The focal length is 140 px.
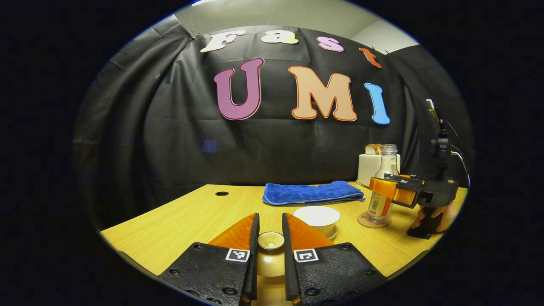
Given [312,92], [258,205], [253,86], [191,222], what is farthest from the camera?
[312,92]

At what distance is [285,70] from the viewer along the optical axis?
1.766ft

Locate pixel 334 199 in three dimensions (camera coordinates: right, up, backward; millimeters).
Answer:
(192, -148, -362)

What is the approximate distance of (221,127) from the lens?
0.579 m

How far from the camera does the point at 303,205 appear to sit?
37.0 cm

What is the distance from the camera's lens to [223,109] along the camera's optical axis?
1.856 feet

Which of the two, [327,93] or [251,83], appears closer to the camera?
[251,83]

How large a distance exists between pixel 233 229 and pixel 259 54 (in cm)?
81.8

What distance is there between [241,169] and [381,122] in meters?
0.806

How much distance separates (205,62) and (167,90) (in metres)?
0.286

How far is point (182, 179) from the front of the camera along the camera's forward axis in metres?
0.560

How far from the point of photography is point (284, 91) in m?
0.549

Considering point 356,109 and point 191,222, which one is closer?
point 191,222

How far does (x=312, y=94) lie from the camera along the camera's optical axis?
532mm

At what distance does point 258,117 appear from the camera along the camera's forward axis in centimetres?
56.6

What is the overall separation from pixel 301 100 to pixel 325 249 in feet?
1.918

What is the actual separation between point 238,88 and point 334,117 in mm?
458

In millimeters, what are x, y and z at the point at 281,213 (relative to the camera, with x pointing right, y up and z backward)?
(27, -171, -329)

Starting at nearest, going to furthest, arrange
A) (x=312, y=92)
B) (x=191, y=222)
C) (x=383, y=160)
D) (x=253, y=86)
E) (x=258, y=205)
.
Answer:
(x=383, y=160) < (x=191, y=222) < (x=258, y=205) < (x=253, y=86) < (x=312, y=92)

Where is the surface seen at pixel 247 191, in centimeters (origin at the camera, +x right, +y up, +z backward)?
(-9.6, -16.6, -53.0)

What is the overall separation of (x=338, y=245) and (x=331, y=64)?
84.3cm

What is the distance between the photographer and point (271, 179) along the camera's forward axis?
0.605 m

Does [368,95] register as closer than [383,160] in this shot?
No
